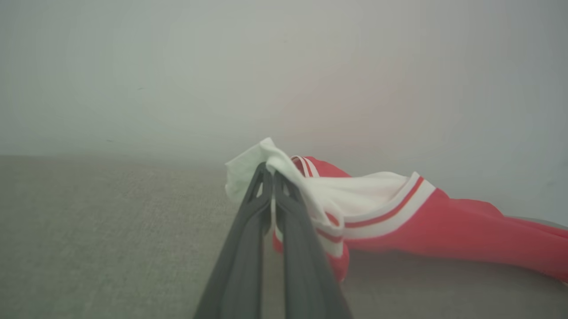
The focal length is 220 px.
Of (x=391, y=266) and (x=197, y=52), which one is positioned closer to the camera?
(x=391, y=266)

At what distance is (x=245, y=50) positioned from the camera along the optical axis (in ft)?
1.096

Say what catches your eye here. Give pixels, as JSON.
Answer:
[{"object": "white sleeve", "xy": [355, 195]}]

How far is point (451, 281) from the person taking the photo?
0.220 metres

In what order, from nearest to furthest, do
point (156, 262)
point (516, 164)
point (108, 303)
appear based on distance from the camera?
point (108, 303) < point (156, 262) < point (516, 164)

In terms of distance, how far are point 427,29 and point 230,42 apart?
304mm

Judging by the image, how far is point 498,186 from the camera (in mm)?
506

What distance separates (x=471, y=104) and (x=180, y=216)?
20.07 inches

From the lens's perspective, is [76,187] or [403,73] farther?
[403,73]

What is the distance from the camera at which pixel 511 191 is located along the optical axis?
1.700 feet

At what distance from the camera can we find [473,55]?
1.145 feet

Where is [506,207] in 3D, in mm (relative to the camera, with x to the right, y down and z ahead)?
(595, 147, 548)

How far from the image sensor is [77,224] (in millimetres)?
180

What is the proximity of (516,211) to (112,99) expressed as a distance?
97.8 cm

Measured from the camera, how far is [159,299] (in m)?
0.147

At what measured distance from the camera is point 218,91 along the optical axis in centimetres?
36.4

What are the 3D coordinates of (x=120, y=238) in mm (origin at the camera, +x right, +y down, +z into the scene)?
(-137, 73, 179)

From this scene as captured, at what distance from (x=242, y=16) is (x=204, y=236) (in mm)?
297
